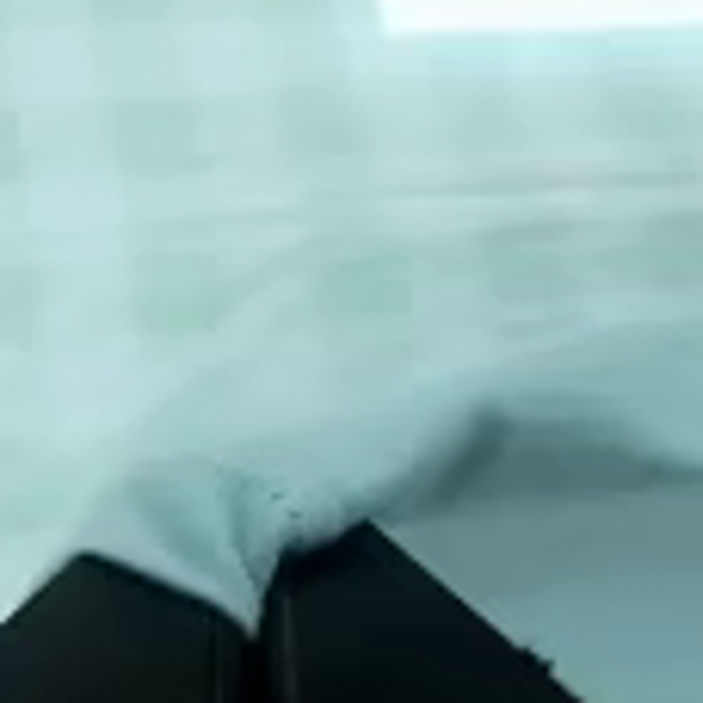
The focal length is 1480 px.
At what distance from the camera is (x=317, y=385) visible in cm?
61.4

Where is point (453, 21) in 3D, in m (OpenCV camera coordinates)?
(0.048, -0.157, 0.701)

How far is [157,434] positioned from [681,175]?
0.903 feet

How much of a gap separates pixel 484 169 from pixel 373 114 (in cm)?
5.6

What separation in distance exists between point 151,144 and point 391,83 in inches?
4.62

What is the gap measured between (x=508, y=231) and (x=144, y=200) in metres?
0.16

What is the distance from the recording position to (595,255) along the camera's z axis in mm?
664

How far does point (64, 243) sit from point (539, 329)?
20.6 cm

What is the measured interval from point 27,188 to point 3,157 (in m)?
0.02

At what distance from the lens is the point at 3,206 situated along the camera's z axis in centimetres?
61.7

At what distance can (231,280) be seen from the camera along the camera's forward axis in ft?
2.05

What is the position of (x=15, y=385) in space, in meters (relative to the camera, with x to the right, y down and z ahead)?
(-0.134, 0.014, 0.587)

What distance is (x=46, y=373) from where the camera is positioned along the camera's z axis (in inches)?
23.28

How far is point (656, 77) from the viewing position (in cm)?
71.1

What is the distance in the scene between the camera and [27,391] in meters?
0.59

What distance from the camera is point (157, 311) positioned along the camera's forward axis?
24.10 inches

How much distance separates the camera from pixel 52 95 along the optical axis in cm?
64.3

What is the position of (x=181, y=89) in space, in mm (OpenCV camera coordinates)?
(-76, -118, 657)
